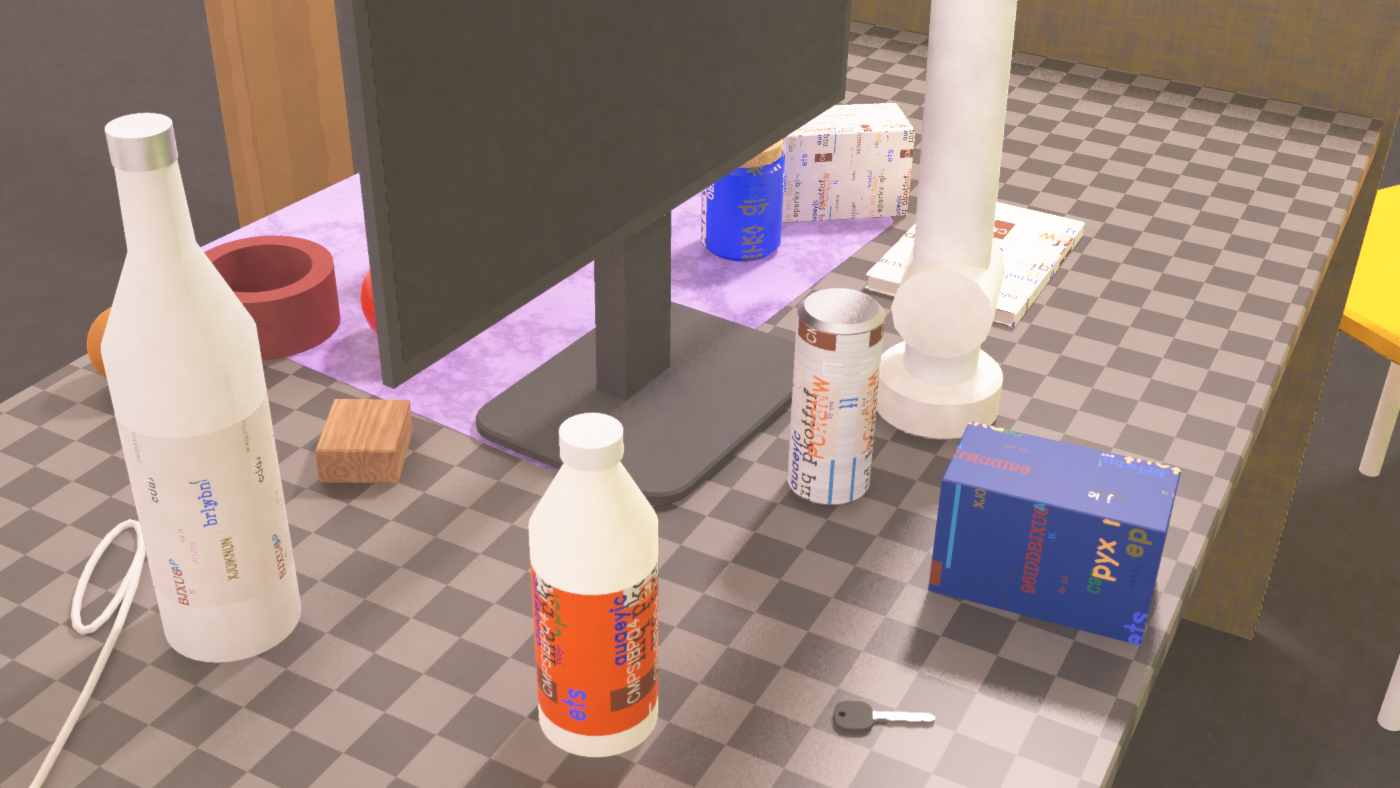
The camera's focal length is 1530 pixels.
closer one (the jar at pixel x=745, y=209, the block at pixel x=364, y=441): The block.
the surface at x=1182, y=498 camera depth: 39.0 inches.
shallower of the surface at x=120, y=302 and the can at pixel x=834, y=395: The surface at x=120, y=302.
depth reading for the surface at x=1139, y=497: 33.5 inches.
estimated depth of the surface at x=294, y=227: 51.0 inches.
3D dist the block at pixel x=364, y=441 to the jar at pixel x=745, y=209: 15.4 inches.
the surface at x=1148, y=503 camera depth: 33.3 inches.
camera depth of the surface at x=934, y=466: 40.0 inches.
